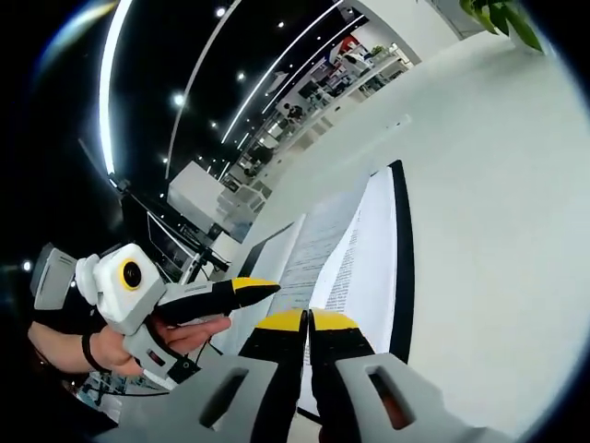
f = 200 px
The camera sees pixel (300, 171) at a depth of 76 centimeters.
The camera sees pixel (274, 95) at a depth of 473 centimeters.
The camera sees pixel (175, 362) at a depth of 9 centimeters.
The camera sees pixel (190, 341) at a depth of 16 centimeters.
